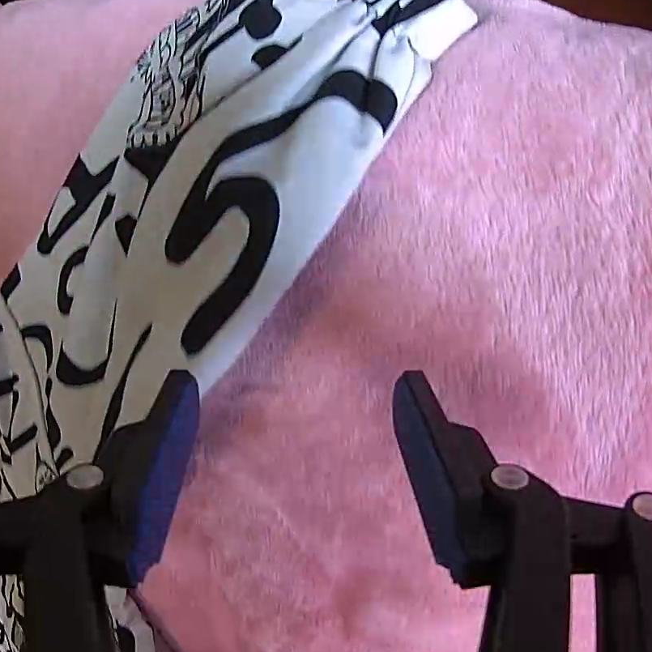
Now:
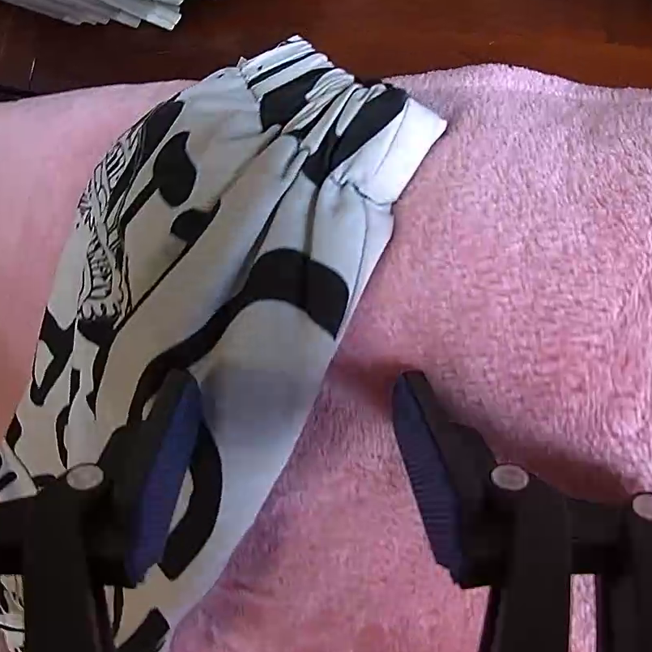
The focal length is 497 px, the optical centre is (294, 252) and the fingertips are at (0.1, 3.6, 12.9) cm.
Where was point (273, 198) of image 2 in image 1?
[345, 38]
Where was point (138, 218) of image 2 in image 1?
[218, 52]
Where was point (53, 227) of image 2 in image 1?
[99, 87]
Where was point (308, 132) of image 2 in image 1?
[376, 3]
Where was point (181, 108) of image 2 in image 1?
out of view
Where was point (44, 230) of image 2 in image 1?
[87, 91]
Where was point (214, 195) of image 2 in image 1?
[296, 34]
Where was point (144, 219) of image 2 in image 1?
[225, 53]
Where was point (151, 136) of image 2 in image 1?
out of view
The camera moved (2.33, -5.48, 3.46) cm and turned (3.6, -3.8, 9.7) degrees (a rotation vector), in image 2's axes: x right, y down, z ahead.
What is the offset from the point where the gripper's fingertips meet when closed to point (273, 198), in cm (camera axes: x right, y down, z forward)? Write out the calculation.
Match in image 1: (345, 38)
Lens distortion: too large to triangulate
Depth: about 13.2 cm
Right of the camera = (x - centre x) * depth / focal length = (273 - 294) * 13.2 / 497 = -0.6 cm
Down from the camera = (y - centre y) * depth / focal length = (198 - 252) * 13.2 / 497 = -1.4 cm
Offset = (right, down, depth) - fingertips = (-0.6, -1.4, 13.2) - (0.1, 3.6, 12.9) = (-0.7, -5.0, 0.3) cm
Between the fingers? no
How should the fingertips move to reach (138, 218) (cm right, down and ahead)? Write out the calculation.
Match in image 1: (218, 52)
Lens distortion: too large to triangulate
Depth: about 16.6 cm
Right of the camera: about -5.4 cm
Down from the camera: about -1.2 cm
Offset = (right, down, depth) - fingertips = (-5.4, -1.2, 16.6) - (0.1, 3.6, 12.9) = (-5.5, -4.8, 3.7) cm
Between the fingers? no
